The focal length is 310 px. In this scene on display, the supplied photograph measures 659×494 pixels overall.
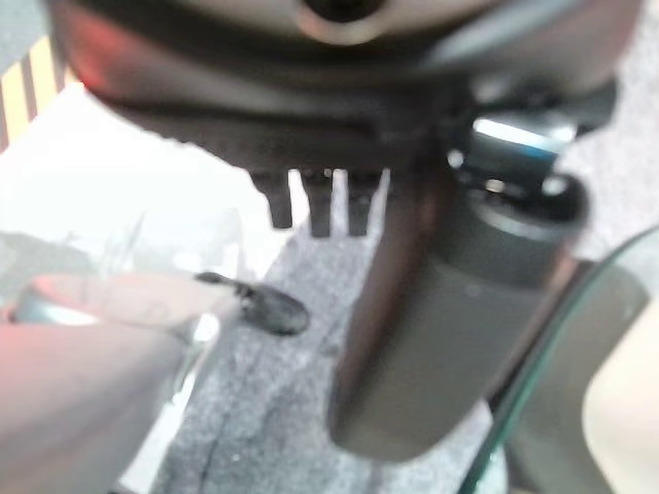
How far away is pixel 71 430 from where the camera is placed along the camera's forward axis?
0.324ft

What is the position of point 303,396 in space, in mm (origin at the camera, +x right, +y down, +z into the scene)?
(-65, 217, 491)

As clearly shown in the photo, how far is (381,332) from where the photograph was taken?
0.213ft

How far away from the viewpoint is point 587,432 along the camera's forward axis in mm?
196

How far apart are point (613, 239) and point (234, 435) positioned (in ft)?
3.012

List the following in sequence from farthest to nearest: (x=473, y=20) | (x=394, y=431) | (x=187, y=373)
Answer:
1. (x=187, y=373)
2. (x=394, y=431)
3. (x=473, y=20)

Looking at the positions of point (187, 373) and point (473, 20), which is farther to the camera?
point (187, 373)

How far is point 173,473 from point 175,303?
0.384 metres

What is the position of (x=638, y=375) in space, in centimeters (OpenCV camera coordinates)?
(18.7, 7.3, 19.3)

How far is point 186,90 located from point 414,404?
78 mm

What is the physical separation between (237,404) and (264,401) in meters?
0.039

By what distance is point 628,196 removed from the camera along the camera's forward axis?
0.761 m

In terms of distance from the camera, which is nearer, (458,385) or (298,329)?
(458,385)

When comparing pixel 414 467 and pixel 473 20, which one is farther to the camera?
pixel 414 467

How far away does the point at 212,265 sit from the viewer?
491 mm

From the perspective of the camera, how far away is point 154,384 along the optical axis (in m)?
0.144

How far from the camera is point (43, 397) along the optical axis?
0.311 ft

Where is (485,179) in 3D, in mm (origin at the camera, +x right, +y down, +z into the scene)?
(24, -14, 53)

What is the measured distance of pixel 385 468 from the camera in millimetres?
510

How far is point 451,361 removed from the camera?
0.208ft

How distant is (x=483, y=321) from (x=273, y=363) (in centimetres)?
47.7

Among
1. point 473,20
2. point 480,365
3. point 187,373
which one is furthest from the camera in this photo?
point 187,373

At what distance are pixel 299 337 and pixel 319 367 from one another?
6.1cm
